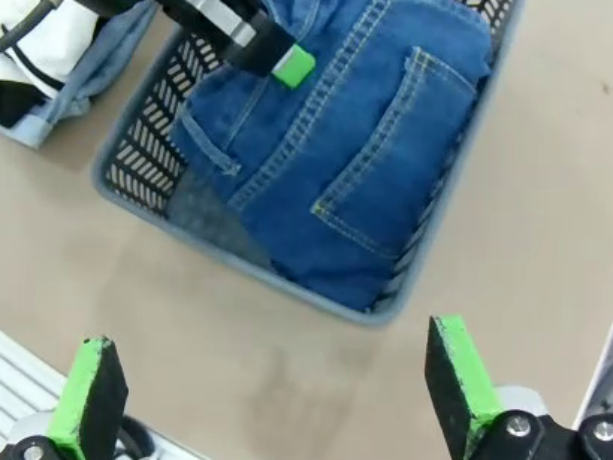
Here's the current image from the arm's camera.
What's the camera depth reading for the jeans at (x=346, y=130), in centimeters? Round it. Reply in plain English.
The estimated depth of the jeans at (x=346, y=130) from the camera is 35 cm.
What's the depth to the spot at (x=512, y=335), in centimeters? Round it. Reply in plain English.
The spot at (x=512, y=335) is at a depth of 43 cm.
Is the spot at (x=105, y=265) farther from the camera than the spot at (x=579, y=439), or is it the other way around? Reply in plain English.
Of the spot at (x=105, y=265) and the spot at (x=579, y=439), the more distant from the viewpoint is the spot at (x=105, y=265).
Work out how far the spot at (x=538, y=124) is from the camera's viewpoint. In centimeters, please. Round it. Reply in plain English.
The depth at the spot at (x=538, y=124) is 46 cm.
